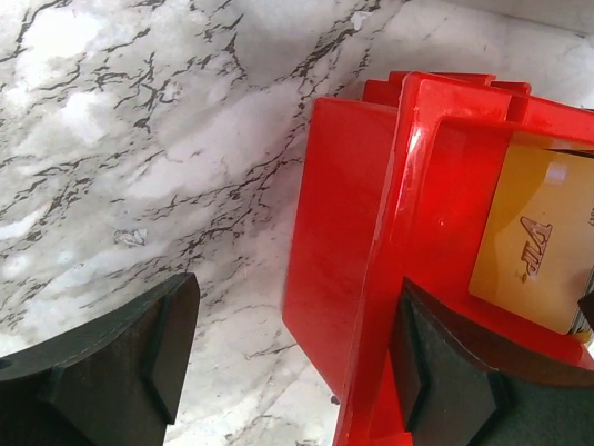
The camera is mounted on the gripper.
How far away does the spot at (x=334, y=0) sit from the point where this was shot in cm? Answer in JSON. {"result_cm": 16.8}
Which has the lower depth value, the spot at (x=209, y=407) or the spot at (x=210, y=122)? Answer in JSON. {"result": "spot at (x=210, y=122)"}
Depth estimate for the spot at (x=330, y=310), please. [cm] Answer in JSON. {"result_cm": 16.1}
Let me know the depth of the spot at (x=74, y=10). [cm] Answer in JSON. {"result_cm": 13.8}
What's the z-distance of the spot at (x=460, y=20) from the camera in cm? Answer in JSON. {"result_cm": 19.2}
